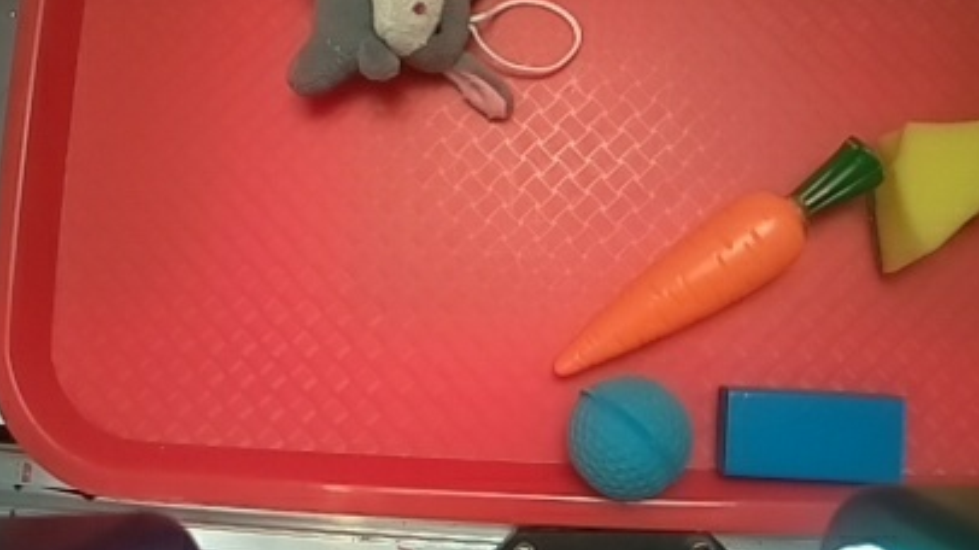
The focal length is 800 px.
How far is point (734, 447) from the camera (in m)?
0.270
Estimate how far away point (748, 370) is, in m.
0.286
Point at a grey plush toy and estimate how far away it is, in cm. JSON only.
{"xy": [391, 15], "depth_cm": 26.8}
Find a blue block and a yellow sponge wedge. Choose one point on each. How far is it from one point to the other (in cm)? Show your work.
Blue block: pixel (811, 433), depth ≈ 26.9 cm
Yellow sponge wedge: pixel (956, 174), depth ≈ 25.7 cm
Offset in the image plane ≈ 9.8 cm
Depth offset = 26.9 - 25.7 = 1.2 cm
Straight-line distance = √(offset in the image plane² + depth offset²) = √(9.8² + 1.2²) = 9.9 cm
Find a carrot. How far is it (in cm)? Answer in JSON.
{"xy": [695, 273], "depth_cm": 27.4}
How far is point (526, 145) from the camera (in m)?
0.296
